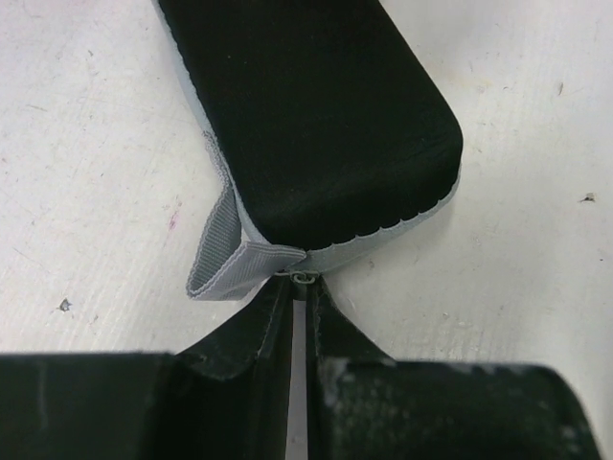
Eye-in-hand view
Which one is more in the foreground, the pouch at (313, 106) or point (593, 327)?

pouch at (313, 106)

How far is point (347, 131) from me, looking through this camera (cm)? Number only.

12.1

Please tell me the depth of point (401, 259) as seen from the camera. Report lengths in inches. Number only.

6.3

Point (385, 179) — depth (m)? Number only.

0.115

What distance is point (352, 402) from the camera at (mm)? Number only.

31

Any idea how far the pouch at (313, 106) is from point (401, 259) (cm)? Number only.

6.9

